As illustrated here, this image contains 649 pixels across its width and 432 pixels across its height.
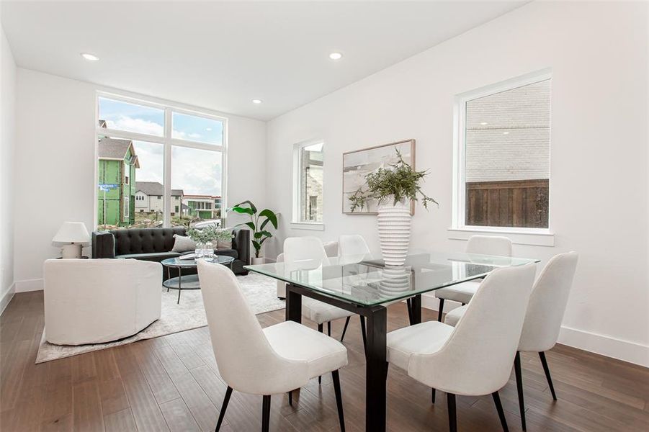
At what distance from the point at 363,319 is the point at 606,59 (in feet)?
8.75

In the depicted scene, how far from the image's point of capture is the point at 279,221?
20.8 feet

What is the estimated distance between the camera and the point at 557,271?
5.20 ft

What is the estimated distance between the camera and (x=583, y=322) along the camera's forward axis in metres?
2.60

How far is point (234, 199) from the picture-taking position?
6.38 m

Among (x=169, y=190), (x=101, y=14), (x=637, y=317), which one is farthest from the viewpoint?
(x=169, y=190)

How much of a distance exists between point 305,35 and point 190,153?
341cm

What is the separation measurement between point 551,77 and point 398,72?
1.73m

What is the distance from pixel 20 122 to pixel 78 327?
137 inches

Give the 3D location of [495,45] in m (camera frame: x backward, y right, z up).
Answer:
(-3.15, 1.64, 1.64)

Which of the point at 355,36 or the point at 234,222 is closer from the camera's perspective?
the point at 355,36

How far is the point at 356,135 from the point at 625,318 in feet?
11.3

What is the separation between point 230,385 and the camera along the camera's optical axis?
132cm

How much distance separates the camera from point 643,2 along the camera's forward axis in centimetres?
232

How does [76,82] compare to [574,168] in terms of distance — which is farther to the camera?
[76,82]

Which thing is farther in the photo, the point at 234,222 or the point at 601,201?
the point at 234,222

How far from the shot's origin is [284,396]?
1917 mm

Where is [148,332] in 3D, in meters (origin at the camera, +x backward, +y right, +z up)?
(-2.85, -1.53, -1.01)

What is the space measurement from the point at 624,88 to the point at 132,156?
607 cm

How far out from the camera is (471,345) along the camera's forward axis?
3.85 ft

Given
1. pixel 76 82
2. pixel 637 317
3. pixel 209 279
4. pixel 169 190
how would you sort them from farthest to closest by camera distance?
pixel 169 190, pixel 76 82, pixel 637 317, pixel 209 279

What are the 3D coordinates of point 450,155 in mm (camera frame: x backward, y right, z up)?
(-3504, 1345, 642)

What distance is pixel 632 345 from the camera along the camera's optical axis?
2.34 metres
